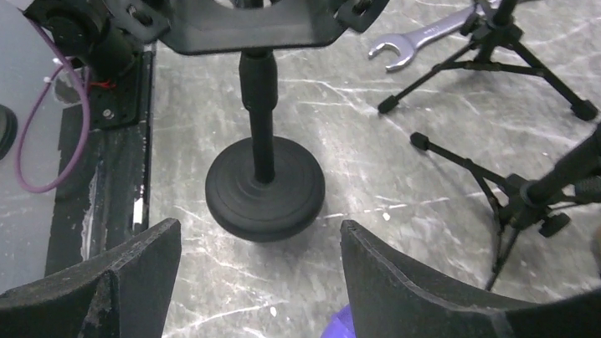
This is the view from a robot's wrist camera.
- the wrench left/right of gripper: Right
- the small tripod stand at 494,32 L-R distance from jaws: 20.7 cm to the right
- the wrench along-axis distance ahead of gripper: 31.0 cm
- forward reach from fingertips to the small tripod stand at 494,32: 23.6 cm
